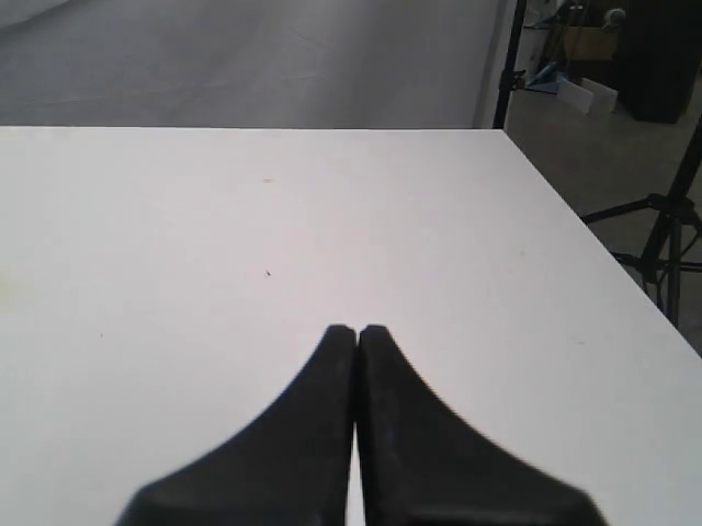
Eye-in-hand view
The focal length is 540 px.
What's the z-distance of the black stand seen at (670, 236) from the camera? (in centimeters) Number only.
122.3

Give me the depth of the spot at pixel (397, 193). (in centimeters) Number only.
56.4

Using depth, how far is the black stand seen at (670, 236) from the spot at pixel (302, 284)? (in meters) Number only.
1.098

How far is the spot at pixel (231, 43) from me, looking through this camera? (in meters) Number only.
1.135

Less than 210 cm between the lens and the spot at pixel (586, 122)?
no

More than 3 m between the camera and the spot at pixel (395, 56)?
no

